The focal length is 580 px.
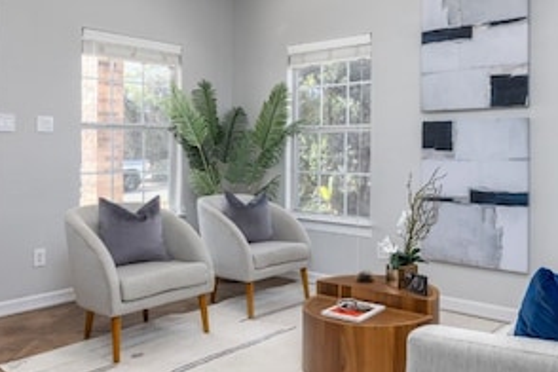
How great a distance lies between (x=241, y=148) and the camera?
4.92 m

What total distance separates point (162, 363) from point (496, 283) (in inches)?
84.8

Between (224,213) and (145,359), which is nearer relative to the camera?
(145,359)

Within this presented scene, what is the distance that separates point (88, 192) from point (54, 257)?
1.75ft

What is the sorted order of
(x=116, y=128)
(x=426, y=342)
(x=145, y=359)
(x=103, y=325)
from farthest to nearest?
(x=116, y=128)
(x=103, y=325)
(x=145, y=359)
(x=426, y=342)

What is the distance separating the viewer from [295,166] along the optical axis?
5.10 metres

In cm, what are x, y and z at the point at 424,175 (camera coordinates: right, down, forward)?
(105, -8, 408)

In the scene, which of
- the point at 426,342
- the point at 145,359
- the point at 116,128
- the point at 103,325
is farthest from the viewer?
the point at 116,128

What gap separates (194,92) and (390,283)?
271 centimetres

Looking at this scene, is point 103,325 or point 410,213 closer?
point 410,213

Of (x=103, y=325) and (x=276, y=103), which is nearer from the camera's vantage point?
(x=103, y=325)

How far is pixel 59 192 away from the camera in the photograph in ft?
14.1

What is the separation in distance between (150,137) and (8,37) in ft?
4.39

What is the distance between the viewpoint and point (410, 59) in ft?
13.5

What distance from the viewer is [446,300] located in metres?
4.03

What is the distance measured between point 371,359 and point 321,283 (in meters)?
0.75

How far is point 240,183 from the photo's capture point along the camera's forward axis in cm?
502

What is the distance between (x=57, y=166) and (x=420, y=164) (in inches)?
102

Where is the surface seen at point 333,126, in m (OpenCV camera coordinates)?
(0.46, -0.51, 4.77)

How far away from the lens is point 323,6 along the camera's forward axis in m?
4.68

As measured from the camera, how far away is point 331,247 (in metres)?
4.76

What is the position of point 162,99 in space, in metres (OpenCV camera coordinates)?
(-0.97, -0.74, 4.93)

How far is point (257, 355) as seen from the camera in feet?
10.5
